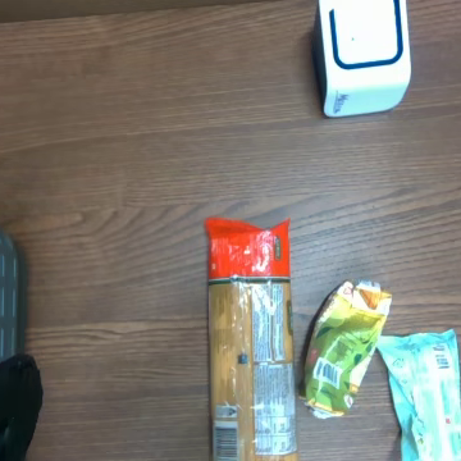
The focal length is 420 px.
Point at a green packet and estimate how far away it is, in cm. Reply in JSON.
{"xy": [354, 313], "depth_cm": 40.6}
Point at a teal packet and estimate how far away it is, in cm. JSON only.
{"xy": [419, 354], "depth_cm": 41.6}
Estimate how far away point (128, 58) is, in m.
0.51
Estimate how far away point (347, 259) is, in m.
0.45
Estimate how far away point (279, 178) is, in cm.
47.3
